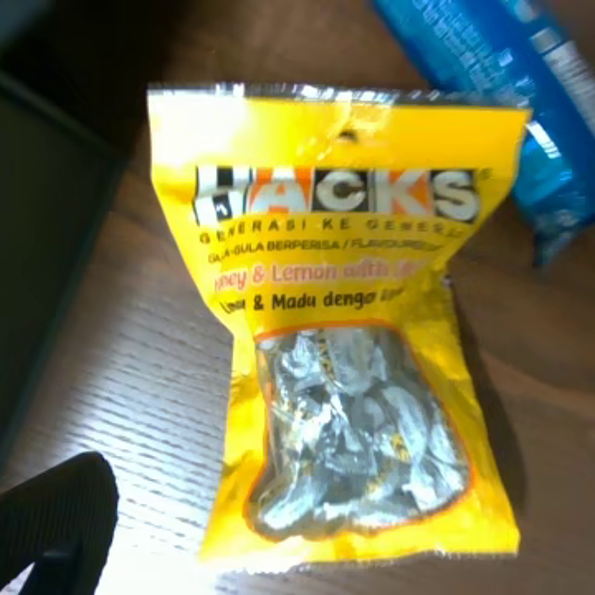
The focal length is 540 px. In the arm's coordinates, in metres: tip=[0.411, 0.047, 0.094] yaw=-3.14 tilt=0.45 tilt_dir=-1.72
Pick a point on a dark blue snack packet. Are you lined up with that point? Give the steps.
Dark blue snack packet: pixel (490, 48)
Going straight down, the gripper lands at: (352, 412)
Gap right in the picture ≈ 0.040 m
Gap up in the picture ≈ 0.110 m
Picture right, in the arm's axes = (cos(yaw), sin(yaw)) = (cos(-3.14), sin(-3.14)) = (-1.000, -0.002)
Picture up, in the arm's axes = (-sin(yaw), cos(yaw)) = (0.002, -1.000)
Move = gap right · picture right + gap up · picture up = 0.040 · (-1.000, -0.002) + 0.110 · (0.002, -1.000) = (-0.040, -0.110) m
Goal = tip + move = (0.411, 0.047) + (-0.040, -0.110) = (0.371, -0.063) m
Distance to move = √((-0.040)² + (-0.110)²) = 0.117 m
Lined up (within 0.02 m)? 0.117 ≥ 0.02, so no
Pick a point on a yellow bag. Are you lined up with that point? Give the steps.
Yellow bag: pixel (331, 187)
Going straight down, the gripper lands at: (352, 412)
Gap right in the picture ≈ -0.007 m
Gap up in the picture ≈ 0.068 m
Picture right, in the arm's axes = (cos(yaw), sin(yaw)) = (cos(-3.14), sin(-3.14)) = (-1.000, -0.002)
Picture up, in the arm's axes = (-sin(yaw), cos(yaw)) = (0.002, -1.000)
Move = gap right · picture right + gap up · picture up = -0.007 · (-1.000, -0.002) + 0.068 · (0.002, -1.000) = (0.007, -0.068) m
Goal = tip + move = (0.411, 0.047) + (0.007, -0.068) = (0.418, -0.021) m
Distance to move = √(0.007² + (-0.068)²) = 0.068 m
Lined up (within 0.02 m)? 0.068 ≥ 0.02, so no
